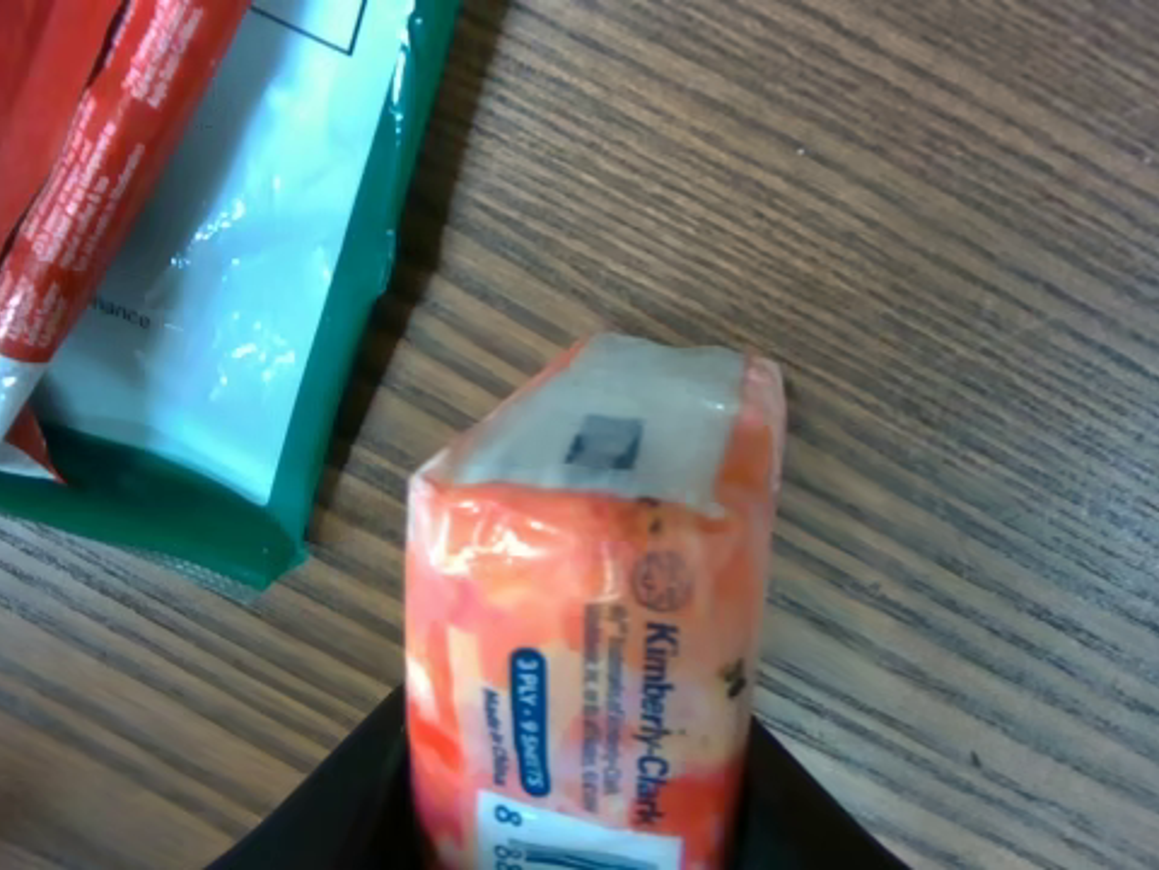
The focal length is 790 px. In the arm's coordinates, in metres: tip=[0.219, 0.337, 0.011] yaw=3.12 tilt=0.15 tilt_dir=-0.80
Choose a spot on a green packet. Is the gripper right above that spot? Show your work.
Green packet: at (187, 402)
Going straight down, the gripper lands at: (577, 621)
Gap right in the picture: about -0.051 m
Gap up in the picture: about 0.034 m
Picture right, in the arm's axes = (cos(yaw), sin(yaw)) = (cos(3.12), sin(3.12)) = (-1.000, 0.022)
Picture up, in the arm's axes = (-sin(yaw), cos(yaw)) = (-0.022, -1.000)
Move = gap right * picture right + gap up * picture up = -0.051 * (-1.000, 0.022) + 0.034 * (-0.022, -1.000) = (0.050, -0.035) m
Target = tip + move = (0.219, 0.337) + (0.050, -0.035) = (0.269, 0.302) m
Distance to move = sqrt(0.050^2 + (-0.035)^2) = 0.061 m
Lined up (within 0.02 m)? 0.061 >= 0.02, so no
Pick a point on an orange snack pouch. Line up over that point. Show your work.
Orange snack pouch: at (595, 506)
Going straight down, the gripper lands at: (577, 621)
Gap right in the picture: about 0.006 m
Gap up in the picture: about 0.041 m
Picture right, in the arm's axes = (cos(yaw), sin(yaw)) = (cos(3.12), sin(3.12)) = (-1.000, 0.022)
Picture up, in the arm's axes = (-sin(yaw), cos(yaw)) = (-0.022, -1.000)
Move = gap right * picture right + gap up * picture up = 0.006 * (-1.000, 0.022) + 0.041 * (-0.022, -1.000) = (-0.007, -0.041) m
Target = tip + move = (0.219, 0.337) + (-0.007, -0.041) = (0.212, 0.296) m
Distance to move = sqrt((-0.007)^2 + (-0.041)^2) = 0.042 m
Already lined up (within 0.02 m)? 0.042 >= 0.02, so no
